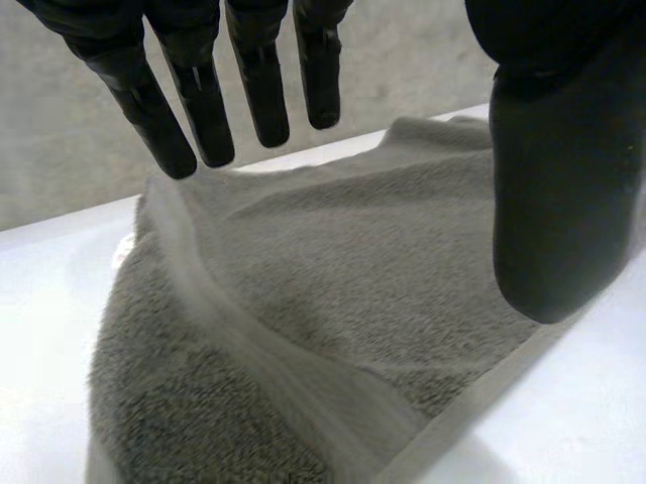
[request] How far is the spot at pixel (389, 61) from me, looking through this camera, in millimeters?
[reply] In camera coordinates, the spot at pixel (389, 61) has a depth of 762 millimeters.
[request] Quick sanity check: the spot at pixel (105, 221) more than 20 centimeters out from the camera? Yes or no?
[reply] Yes.
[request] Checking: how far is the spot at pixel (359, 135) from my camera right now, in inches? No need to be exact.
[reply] The camera is separated from the spot at pixel (359, 135) by 31 inches.
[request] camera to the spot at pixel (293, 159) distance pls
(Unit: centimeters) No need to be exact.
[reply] Along the camera's viewing axis, the spot at pixel (293, 159) is 71 centimeters out.
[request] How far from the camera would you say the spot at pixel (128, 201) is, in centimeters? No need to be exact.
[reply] The camera is separated from the spot at pixel (128, 201) by 64 centimeters.
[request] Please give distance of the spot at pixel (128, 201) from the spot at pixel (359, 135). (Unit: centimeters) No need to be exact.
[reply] The straight-line distance between the spot at pixel (128, 201) and the spot at pixel (359, 135) is 44 centimeters.
